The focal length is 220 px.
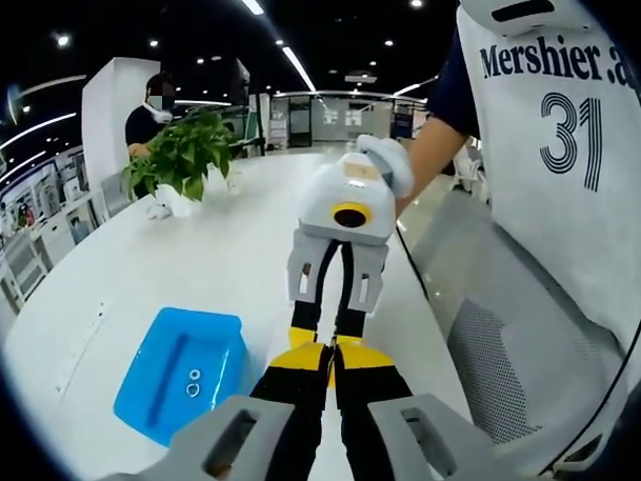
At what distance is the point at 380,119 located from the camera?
5.173 m

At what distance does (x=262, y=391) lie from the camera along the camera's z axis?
2.46 inches

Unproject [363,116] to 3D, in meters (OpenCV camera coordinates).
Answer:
(1.125, -3.328, 5.181)

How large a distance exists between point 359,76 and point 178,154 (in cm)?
556.5

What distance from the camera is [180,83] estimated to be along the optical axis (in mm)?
3125

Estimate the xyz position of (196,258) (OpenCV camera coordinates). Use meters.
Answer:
(-0.265, 0.037, 0.419)

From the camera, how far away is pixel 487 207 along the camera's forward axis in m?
0.271

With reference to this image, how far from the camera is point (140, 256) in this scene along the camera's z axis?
0.425m

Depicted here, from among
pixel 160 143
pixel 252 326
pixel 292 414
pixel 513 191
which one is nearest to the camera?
pixel 292 414

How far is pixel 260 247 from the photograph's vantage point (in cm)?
45.2

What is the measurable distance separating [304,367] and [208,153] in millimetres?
634

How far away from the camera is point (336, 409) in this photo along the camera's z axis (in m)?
0.175

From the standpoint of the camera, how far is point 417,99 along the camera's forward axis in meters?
4.921

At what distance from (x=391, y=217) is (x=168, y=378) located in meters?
0.306

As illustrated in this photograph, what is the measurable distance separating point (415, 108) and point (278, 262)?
6396 mm

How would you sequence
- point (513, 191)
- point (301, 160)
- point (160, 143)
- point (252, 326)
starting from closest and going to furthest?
point (513, 191) < point (252, 326) < point (160, 143) < point (301, 160)

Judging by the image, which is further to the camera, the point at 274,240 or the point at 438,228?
the point at 274,240

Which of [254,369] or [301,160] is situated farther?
[301,160]

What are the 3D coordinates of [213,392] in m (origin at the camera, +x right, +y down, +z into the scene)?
(-0.122, 0.168, 0.183)

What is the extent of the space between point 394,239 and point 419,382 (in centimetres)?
32.8

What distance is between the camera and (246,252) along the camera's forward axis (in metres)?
0.441

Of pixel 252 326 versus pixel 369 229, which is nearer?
pixel 369 229

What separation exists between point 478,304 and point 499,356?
0.090m
